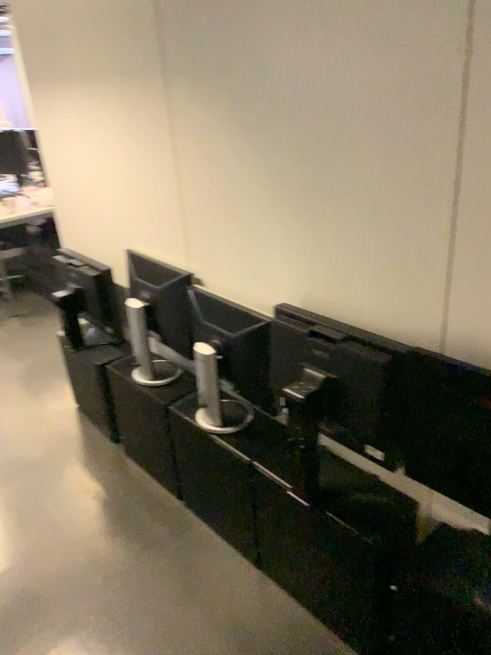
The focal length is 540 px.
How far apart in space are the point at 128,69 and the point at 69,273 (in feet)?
4.29

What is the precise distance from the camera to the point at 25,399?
302cm

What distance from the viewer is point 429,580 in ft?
4.15

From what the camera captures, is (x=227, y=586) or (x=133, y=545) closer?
(x=227, y=586)

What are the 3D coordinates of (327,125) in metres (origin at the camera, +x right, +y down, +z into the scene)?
(0.20, -0.47, 1.31)

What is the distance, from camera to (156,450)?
7.30 feet

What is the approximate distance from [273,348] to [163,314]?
1.99 ft

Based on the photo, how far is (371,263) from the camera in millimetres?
1348

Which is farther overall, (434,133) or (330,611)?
(330,611)

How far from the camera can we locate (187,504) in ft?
7.11

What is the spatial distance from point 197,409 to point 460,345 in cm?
98

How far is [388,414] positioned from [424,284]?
1.10 ft

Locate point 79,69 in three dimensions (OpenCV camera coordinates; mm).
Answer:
(-638, -971, 2104)

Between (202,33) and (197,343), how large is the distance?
926mm

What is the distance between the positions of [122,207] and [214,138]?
2.31ft

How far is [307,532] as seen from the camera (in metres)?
1.60

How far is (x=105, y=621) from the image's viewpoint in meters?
1.72

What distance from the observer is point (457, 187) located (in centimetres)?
111

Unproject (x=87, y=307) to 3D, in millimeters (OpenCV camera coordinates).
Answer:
(-711, -60, 2459)

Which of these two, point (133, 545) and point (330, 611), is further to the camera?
point (133, 545)

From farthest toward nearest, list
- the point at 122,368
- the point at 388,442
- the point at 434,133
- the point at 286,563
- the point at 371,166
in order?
the point at 122,368 → the point at 286,563 → the point at 388,442 → the point at 371,166 → the point at 434,133

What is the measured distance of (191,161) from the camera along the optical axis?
176cm

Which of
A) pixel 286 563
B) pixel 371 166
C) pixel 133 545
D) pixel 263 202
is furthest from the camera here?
pixel 133 545
